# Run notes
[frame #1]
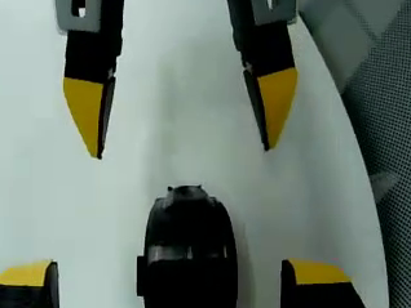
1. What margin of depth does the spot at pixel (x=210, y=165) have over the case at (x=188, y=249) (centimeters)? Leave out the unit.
10.8
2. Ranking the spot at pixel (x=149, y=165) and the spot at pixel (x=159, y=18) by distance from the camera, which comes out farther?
spot at pixel (x=159, y=18)
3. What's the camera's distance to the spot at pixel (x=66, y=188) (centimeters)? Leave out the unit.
20.3
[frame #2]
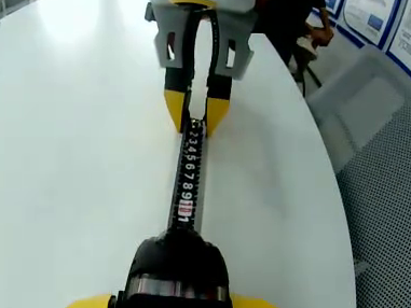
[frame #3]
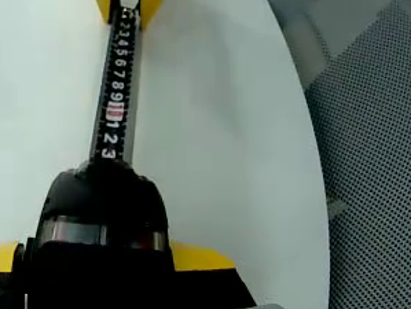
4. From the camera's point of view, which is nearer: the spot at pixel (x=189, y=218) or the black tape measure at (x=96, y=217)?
black tape measure at (x=96, y=217)
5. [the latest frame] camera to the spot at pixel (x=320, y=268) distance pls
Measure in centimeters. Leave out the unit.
20.3
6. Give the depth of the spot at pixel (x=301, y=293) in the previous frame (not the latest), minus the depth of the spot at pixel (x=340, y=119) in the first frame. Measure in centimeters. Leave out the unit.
-10.0
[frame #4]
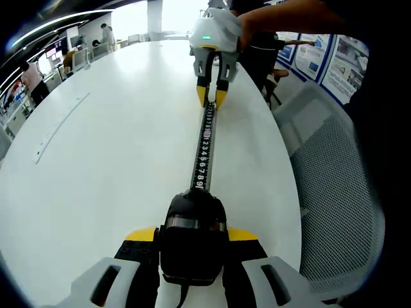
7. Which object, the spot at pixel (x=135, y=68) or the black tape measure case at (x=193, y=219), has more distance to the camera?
spot at pixel (x=135, y=68)
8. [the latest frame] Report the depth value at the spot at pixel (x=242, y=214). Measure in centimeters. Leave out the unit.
16.4
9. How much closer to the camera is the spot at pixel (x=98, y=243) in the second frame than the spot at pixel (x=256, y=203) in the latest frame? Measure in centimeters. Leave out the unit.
2.3
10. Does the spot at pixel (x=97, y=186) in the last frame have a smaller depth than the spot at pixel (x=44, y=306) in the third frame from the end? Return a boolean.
False
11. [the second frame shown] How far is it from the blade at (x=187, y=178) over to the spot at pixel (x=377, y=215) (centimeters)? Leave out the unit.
29.6
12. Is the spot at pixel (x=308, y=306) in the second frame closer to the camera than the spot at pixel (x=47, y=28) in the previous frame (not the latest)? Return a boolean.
True
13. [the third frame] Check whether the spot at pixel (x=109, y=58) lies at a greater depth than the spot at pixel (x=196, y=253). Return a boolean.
True
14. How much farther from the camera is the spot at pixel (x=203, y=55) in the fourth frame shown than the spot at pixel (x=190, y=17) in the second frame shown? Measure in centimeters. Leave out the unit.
2.8
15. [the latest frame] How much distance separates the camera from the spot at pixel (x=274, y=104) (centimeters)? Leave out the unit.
168.4
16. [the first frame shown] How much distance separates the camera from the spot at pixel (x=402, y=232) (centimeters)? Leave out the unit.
21.2
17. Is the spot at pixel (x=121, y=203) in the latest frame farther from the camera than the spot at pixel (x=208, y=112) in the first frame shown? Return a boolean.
False
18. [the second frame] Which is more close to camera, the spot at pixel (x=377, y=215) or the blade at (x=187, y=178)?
blade at (x=187, y=178)
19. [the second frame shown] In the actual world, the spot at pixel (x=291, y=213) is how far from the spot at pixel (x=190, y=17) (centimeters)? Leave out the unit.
19.9
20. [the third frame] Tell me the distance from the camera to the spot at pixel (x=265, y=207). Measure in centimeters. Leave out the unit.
20.3
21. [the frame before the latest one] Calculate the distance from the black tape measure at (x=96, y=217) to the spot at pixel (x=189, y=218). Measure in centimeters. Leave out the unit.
10.4
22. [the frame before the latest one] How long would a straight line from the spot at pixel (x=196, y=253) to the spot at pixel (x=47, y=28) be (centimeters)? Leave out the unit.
20.3
